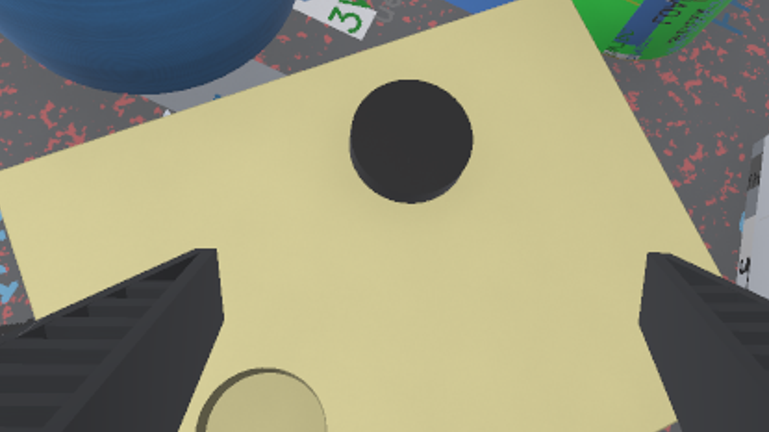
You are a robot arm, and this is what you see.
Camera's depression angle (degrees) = 73
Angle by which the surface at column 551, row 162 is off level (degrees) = 0
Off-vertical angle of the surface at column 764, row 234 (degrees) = 0
